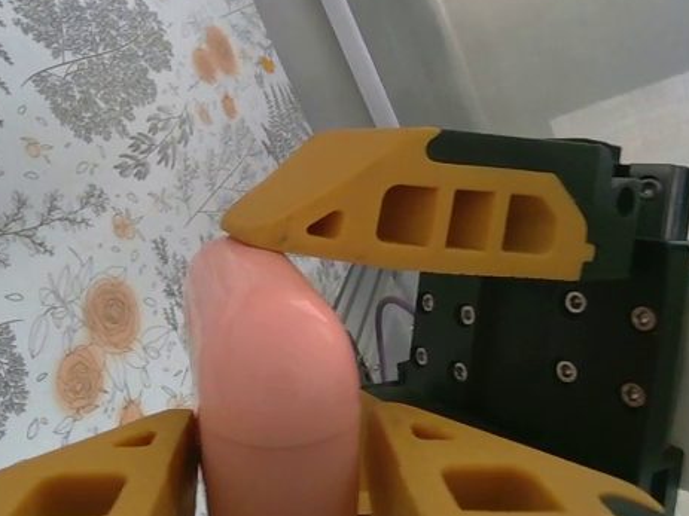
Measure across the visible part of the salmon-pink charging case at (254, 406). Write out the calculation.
Physical size ≈ 2.1 cm
Edges: (198, 412), (359, 396)
Size in pixels = √((359 - 198)² + (412 - 396)²) = 162 px
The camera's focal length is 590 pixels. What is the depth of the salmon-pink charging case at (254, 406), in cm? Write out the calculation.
Distance from the camera = focal length · physical size / size in pixels = 590 · 2.1 / 162 = 7.6 cm
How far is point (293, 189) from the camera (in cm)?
10.3
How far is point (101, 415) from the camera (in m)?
0.28
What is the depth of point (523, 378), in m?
0.14
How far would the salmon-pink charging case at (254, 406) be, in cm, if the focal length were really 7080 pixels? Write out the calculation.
Distance from the camera = focal length · physical size / size in pixels = 7080 · 2.1 / 162 = 91.8 cm
